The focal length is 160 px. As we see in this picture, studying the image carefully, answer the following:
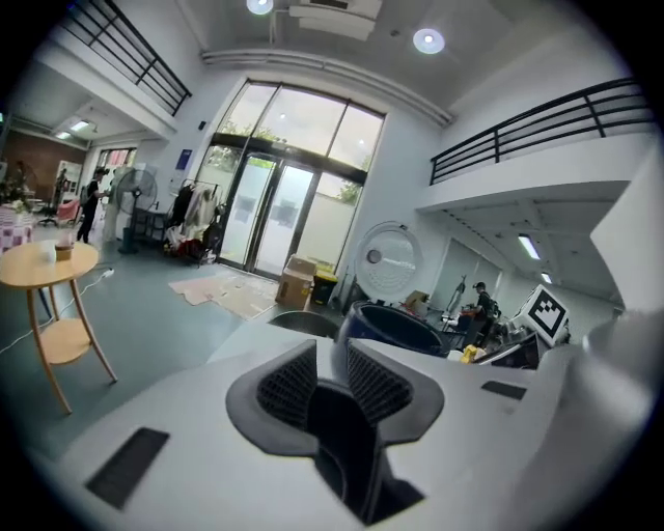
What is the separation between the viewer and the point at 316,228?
11.717 feet

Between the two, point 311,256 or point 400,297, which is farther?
point 311,256

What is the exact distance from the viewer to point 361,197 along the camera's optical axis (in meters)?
3.397

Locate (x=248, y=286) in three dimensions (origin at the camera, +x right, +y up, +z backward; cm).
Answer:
(-156.2, -41.3, -274.7)

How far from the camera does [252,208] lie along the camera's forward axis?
3.360m

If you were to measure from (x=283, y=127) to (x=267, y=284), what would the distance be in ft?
12.685

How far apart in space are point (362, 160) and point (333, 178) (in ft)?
2.985

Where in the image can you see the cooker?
(394, 327)

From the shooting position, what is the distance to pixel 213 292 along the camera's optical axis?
6.698 feet

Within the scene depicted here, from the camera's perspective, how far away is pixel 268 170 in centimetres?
325.7

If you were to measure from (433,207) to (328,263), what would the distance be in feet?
8.805

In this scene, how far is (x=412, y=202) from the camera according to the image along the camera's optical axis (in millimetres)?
3426

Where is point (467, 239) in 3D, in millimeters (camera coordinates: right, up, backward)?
(4014, 766, -3769)

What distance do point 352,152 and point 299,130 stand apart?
4.734 feet

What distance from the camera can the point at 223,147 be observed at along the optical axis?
296.4 cm

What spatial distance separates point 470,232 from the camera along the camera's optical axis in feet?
12.294

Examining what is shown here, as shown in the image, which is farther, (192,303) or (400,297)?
(192,303)

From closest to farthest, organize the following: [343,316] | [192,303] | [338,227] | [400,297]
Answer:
[400,297], [192,303], [343,316], [338,227]
